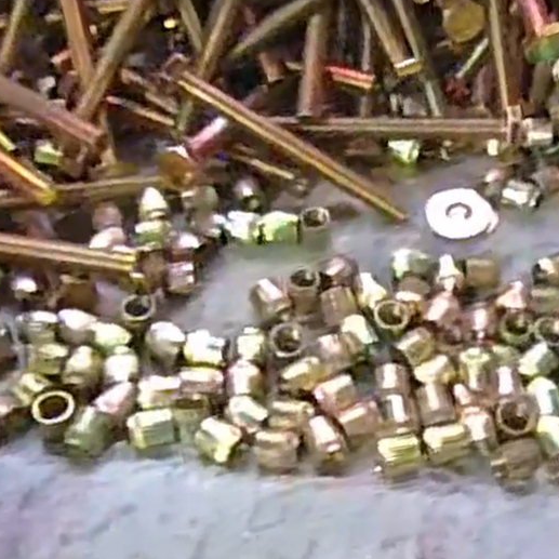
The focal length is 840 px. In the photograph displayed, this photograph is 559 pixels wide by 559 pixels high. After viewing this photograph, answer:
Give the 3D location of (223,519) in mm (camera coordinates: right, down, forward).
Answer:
(-16, 71, 249)

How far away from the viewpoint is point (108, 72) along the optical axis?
13.24 inches

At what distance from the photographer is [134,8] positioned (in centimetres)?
34.5

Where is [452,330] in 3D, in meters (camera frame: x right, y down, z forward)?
(0.059, 0.017, 0.280)

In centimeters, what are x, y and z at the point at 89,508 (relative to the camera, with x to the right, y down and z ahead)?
(-5.5, 6.7, 25.2)

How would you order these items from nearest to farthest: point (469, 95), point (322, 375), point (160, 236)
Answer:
point (322, 375), point (160, 236), point (469, 95)

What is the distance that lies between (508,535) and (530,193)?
0.137m

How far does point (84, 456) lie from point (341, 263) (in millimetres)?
107

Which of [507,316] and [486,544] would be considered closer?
[486,544]

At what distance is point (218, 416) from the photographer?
26.5 cm

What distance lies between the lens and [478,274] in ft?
0.980

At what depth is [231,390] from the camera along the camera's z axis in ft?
0.889

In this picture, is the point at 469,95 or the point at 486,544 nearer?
the point at 486,544

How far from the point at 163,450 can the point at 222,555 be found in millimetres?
38

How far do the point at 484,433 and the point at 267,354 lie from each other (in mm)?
75

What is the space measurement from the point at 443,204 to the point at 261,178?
7.3cm

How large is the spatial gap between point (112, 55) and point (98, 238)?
78 millimetres

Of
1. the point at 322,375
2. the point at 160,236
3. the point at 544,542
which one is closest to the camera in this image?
the point at 544,542

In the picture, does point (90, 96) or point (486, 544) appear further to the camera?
point (90, 96)

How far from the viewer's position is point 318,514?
24.9 centimetres

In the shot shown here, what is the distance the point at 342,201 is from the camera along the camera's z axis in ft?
1.105

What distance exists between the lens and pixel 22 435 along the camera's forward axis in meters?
0.267

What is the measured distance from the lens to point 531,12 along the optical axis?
0.323 metres
